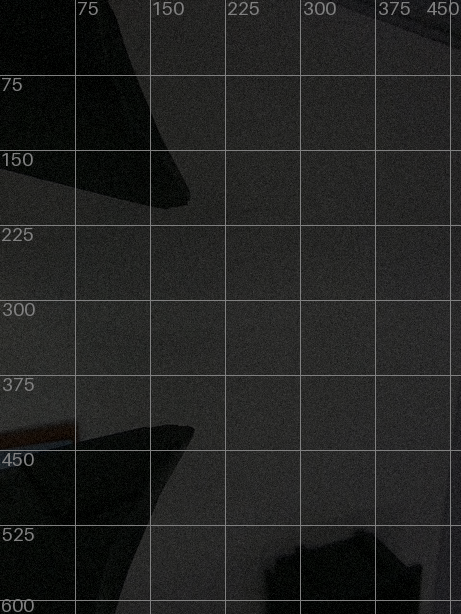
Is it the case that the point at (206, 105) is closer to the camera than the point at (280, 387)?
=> Yes.
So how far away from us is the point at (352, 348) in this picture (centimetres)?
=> About 46.7 cm.
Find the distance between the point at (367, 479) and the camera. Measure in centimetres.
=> About 49.8 cm.
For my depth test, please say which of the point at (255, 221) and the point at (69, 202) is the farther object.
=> The point at (255, 221).
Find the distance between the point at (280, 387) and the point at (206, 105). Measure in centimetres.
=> About 31.5 cm.
